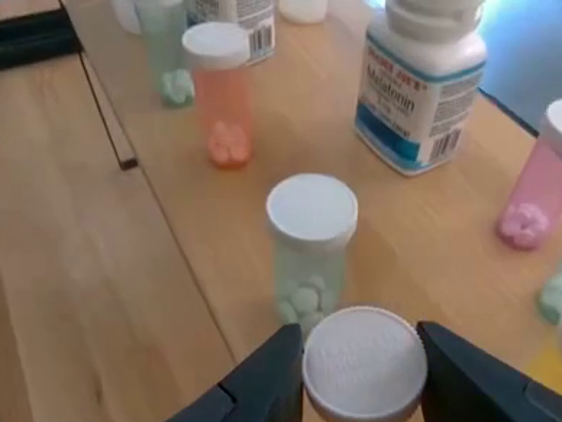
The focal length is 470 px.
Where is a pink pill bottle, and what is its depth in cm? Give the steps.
Location: (216, 42)
Opposite edges: (196, 100), (249, 89)
Span in pixels = √((249 - 196)² + (100 - 89)²) = 54 px
Actual span ≈ 2.3 cm
Depth = focal length · actual span / span in pixels = 470 · 2.3 / 54 = 20.0 cm
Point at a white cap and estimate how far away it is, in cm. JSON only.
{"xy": [364, 363], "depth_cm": 9.6}
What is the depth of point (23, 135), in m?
0.458
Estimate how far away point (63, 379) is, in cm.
31.2
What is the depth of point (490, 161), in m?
0.246
